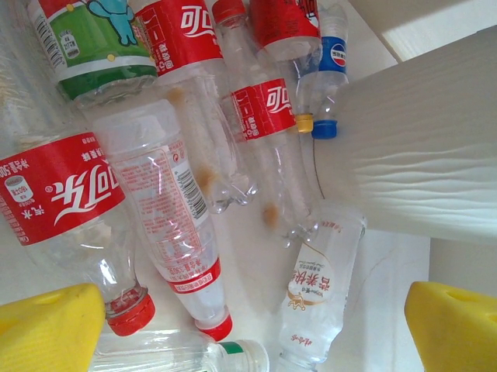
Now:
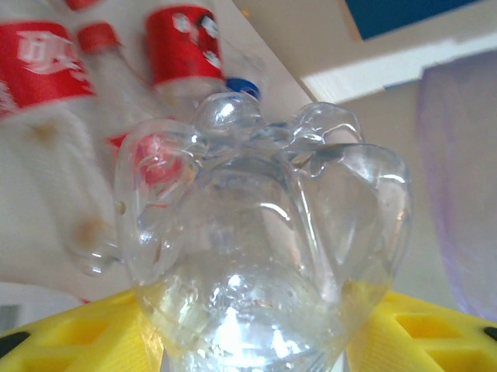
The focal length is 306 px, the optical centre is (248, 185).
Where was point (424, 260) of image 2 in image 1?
out of view
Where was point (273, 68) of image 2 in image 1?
[357, 28]
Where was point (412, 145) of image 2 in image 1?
out of view
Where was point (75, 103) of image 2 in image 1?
[213, 62]
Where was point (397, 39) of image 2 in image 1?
out of view
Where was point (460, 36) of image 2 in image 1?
out of view
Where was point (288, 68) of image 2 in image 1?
[370, 27]
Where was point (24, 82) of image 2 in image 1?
[179, 46]
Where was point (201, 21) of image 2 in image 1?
out of view
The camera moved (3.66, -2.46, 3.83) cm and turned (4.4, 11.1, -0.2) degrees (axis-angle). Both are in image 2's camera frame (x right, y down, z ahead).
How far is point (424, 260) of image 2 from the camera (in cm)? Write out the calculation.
In image 1: out of view, so can't triangulate
Depth by eye ≈ 22.9 cm
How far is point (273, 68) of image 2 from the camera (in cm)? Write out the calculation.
In image 1: (357, 28)
Lens distortion: small
With the camera's turn undone = (357, 28) rotated by (-4.4, -11.1, 0.2) degrees = (292, 63)
Shift in x = 292 - 273 = 19 px
Pixels from centre = 292 - 248 = 44 px
Depth = (focal length * move right - pixels from centre * move ahead) / shift = (306 * 3.66 - 44 * 3.83) / 19 = (1119.96 - 168.52) / 19 = 951.44 / 19 = 50.1 cm
